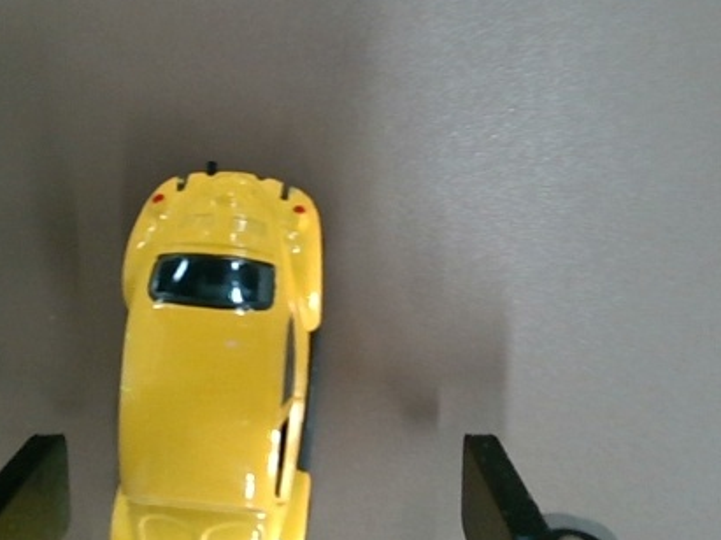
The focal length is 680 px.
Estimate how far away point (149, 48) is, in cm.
16.3
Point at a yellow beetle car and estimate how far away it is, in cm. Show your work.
Position in the image: (223, 258)
Opposite edges: (121, 379), (307, 387)
Size in the image = √((307 - 121)² + (387 - 379)²) = 186 px
Real size ≈ 3.6 cm
Depth = focal length · real size / size in the image = 680 · 3.6 / 186 = 13.2 cm
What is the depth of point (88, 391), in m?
0.175
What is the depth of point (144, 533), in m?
0.133
